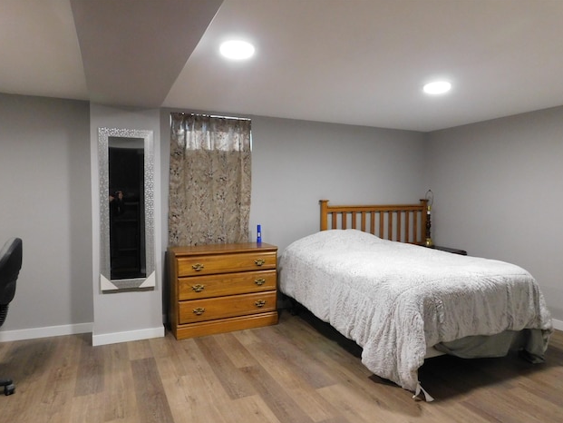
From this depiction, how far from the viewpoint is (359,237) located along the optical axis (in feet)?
12.9

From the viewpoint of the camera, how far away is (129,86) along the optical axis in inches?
99.7

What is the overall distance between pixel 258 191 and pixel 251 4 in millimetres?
2487

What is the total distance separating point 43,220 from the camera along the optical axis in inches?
128

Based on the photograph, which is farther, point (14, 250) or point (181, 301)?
point (181, 301)

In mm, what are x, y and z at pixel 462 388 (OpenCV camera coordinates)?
(1194, 1161, 2433)

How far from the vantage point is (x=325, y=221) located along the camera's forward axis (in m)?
4.33

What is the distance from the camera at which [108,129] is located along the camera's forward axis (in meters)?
3.08

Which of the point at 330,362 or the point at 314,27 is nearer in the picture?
the point at 314,27

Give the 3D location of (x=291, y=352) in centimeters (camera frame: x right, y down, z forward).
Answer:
(8, 114, 298)

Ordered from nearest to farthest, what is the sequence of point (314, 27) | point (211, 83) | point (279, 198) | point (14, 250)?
point (314, 27) → point (14, 250) → point (211, 83) → point (279, 198)

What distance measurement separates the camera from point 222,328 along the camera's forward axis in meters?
3.38

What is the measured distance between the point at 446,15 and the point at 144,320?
3.13 metres

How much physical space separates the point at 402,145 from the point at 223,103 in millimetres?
2588

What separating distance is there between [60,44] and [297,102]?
190 cm

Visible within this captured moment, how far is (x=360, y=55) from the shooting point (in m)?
2.25

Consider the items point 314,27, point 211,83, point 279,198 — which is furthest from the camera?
point 279,198

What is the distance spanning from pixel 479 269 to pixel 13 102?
398 centimetres

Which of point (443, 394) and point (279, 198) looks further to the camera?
point (279, 198)

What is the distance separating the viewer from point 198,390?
2.37 meters

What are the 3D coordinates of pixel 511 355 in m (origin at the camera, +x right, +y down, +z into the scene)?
(1.84, 1.15, 2.95)

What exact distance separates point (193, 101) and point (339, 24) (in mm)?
1871

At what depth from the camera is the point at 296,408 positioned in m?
2.19
